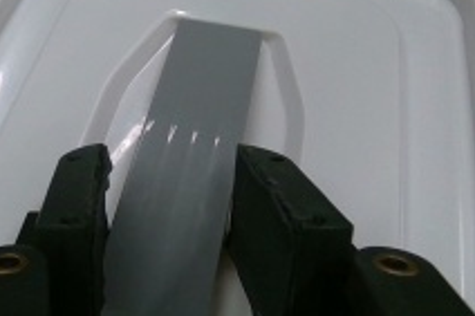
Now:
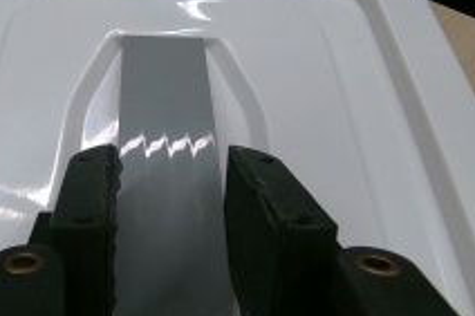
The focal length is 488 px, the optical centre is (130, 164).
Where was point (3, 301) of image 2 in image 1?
on the gripper
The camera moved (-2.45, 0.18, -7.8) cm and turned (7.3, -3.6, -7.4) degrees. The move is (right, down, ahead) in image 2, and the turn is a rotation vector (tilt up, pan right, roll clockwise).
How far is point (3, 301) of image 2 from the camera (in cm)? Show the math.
Same point in image 1: it moves with the camera, so can't triangulate
Estimated depth ~ 6.2 cm
